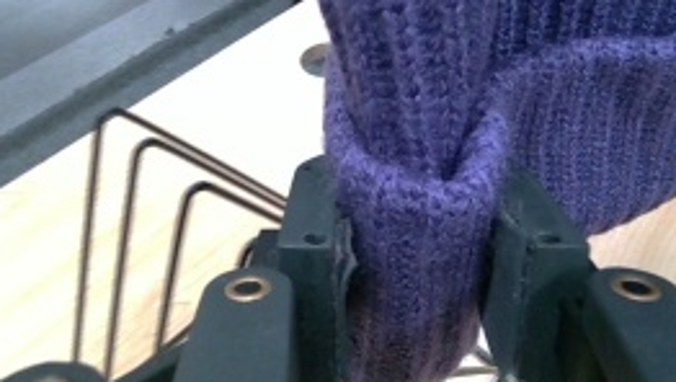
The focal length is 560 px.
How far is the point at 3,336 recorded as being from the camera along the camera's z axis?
1.166ft

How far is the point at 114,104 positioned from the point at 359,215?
139.3 centimetres

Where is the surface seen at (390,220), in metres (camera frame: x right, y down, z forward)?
(0.008, 0.004, 0.081)

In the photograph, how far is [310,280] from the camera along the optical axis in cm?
7.7

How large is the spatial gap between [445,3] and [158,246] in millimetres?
354

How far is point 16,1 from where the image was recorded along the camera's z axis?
5.397 feet

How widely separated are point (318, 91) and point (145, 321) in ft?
0.763

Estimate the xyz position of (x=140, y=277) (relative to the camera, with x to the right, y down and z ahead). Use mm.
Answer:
(-131, 57, 377)

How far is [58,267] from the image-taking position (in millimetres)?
385

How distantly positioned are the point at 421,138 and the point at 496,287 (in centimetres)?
2.6

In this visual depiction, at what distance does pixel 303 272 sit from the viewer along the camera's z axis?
7.6cm

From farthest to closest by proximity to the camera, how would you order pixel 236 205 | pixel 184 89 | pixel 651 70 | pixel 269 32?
pixel 269 32, pixel 184 89, pixel 236 205, pixel 651 70

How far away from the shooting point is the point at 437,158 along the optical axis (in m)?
0.082

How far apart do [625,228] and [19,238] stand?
42.2cm

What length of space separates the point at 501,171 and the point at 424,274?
2.0 centimetres

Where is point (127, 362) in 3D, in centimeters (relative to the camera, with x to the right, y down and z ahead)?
(-12.5, 10.2, 34.0)

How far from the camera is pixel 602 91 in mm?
98

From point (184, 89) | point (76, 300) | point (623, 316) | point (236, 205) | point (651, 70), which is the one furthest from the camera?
point (184, 89)

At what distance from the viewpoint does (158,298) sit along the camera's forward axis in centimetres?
36.6

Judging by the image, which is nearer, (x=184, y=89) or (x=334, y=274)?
(x=334, y=274)

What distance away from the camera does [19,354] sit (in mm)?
348

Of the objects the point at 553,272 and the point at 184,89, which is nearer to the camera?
the point at 553,272

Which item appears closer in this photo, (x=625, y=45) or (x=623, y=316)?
(x=623, y=316)
